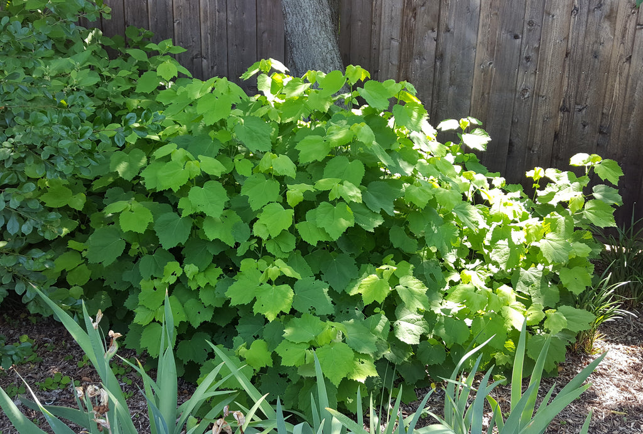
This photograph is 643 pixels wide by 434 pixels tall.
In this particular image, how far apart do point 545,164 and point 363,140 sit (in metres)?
1.95

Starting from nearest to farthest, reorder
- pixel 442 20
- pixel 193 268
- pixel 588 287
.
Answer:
pixel 193 268
pixel 588 287
pixel 442 20

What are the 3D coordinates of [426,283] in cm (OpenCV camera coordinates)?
(50, 32, 249)

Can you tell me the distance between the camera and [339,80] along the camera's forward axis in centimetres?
232

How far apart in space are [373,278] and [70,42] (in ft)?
8.17

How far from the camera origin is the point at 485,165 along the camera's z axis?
3.60 m

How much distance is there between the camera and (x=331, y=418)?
4.78 ft

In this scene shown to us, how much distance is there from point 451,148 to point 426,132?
0.42 meters

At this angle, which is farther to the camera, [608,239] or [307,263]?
[608,239]

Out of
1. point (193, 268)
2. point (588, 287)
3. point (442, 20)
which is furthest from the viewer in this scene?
point (442, 20)

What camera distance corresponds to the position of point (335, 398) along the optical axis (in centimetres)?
192

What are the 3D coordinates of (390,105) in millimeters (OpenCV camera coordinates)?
(501, -804, 3732)

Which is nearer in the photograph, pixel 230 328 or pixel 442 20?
pixel 230 328

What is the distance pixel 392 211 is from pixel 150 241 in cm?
116

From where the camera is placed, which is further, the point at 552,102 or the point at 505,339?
the point at 552,102

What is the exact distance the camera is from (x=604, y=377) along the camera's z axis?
251 centimetres

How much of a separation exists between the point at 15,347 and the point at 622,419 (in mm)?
2564

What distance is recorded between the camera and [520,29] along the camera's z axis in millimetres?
3332

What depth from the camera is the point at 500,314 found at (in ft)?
7.75

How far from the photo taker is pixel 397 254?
2570 mm

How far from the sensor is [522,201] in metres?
3.15

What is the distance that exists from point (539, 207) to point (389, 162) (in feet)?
3.91

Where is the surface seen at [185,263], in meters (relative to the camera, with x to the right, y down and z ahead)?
(-0.60, 0.21, 2.28)
